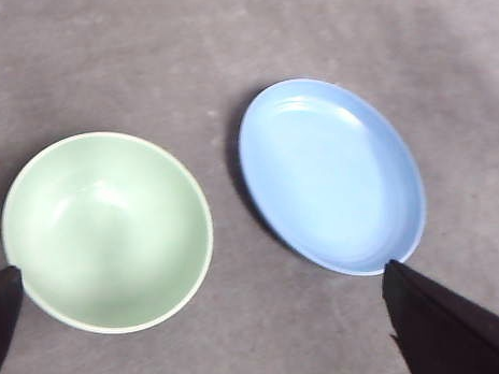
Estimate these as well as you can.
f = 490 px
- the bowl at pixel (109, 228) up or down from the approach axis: down
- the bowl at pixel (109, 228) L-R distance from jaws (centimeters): 7 left
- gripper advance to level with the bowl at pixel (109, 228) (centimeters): 23
